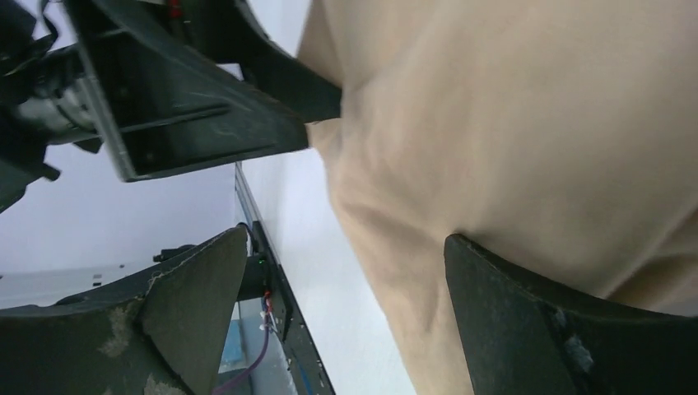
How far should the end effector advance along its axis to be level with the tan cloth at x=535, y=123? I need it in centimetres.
1.3 centimetres.

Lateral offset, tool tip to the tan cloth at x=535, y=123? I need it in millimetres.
Right 65 millimetres.

